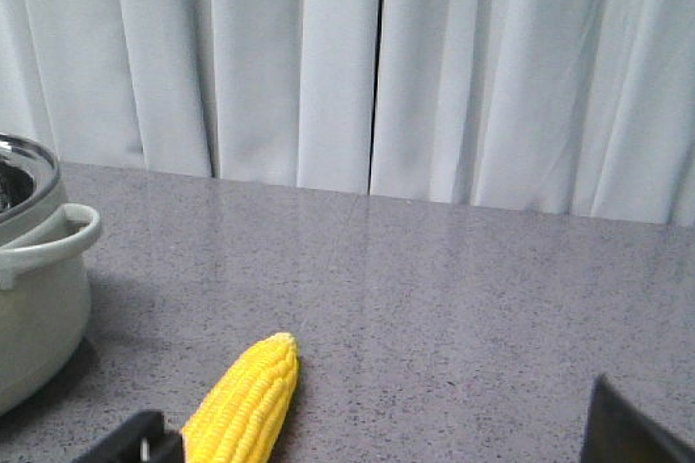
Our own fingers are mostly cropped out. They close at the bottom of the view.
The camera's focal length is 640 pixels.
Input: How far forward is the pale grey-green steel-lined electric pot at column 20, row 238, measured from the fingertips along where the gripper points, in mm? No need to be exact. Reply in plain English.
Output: Roughly 249 mm.
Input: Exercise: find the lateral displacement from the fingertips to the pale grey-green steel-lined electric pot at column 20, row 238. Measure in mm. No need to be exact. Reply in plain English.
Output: Around 199 mm to the left.
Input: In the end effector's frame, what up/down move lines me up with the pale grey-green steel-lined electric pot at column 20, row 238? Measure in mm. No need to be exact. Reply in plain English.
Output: Move the gripper 38 mm down.
